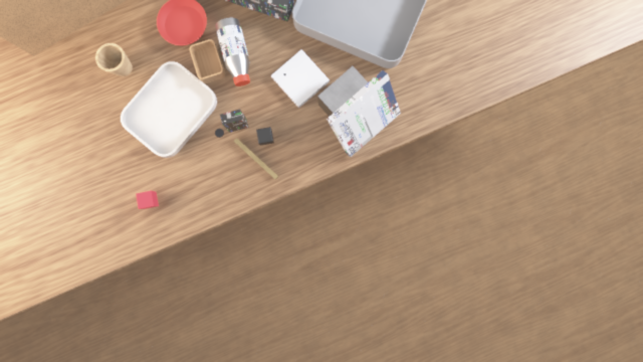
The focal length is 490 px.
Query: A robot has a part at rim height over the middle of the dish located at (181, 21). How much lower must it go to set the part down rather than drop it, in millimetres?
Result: 17
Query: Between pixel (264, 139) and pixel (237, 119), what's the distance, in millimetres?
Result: 71
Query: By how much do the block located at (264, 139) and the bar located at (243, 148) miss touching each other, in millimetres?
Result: 20
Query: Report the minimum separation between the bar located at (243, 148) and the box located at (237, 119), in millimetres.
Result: 15
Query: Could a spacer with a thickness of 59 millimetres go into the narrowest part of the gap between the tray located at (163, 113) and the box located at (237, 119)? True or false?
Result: False
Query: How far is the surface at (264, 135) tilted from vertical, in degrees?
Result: 90
